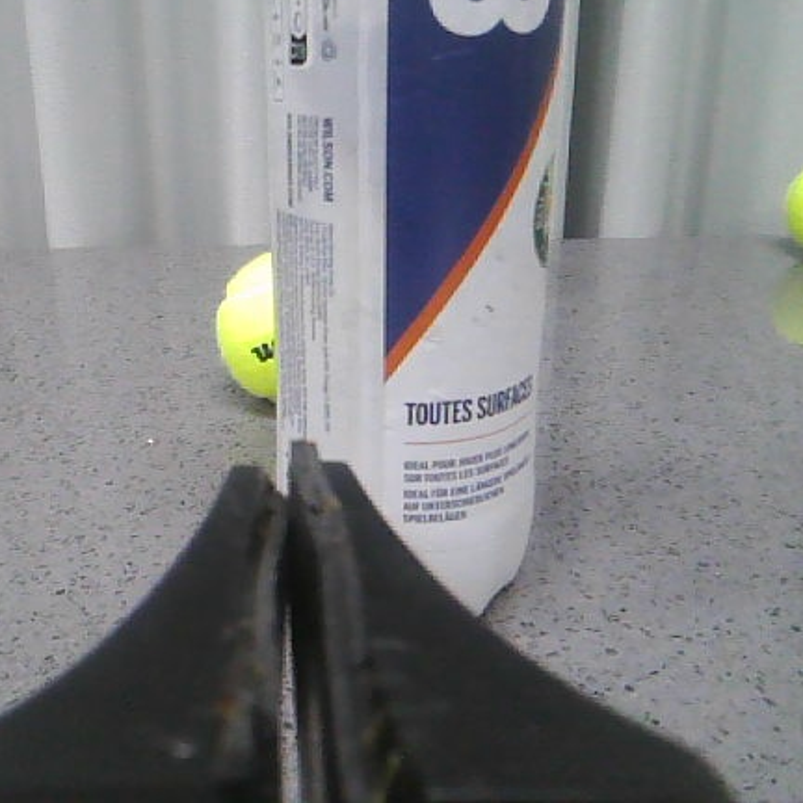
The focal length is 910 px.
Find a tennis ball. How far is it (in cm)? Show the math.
Position in the image: (246, 329)
Endpoints: (242, 265), (248, 394)
Size in pixels = √((248 − 242)² + (394 − 265)²) = 129 px
Actual size ≈ 5.5 cm
Depth = focal length × actual size ÷ size in pixels = 910 × 5.5 ÷ 129 = 38.8 cm
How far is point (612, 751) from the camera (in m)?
0.060
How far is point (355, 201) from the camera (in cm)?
21.2
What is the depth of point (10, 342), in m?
0.484
